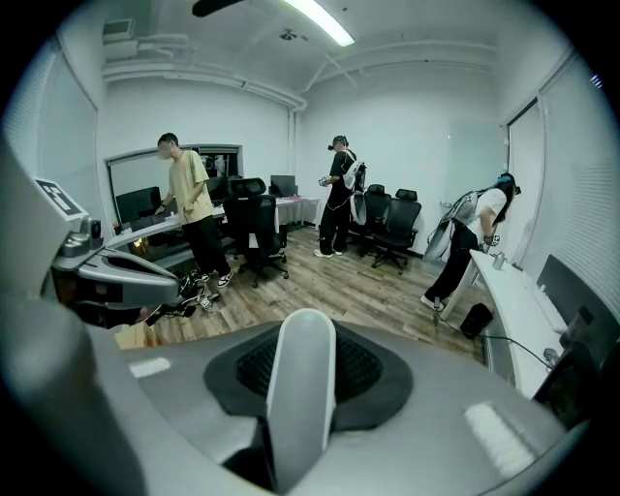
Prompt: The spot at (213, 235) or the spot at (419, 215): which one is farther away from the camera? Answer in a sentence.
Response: The spot at (419, 215) is further.

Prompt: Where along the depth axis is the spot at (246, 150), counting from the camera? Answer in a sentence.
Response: The camera is 7.6 ft from the spot at (246, 150).

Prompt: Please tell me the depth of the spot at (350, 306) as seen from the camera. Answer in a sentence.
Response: Its depth is about 4.6 ft.

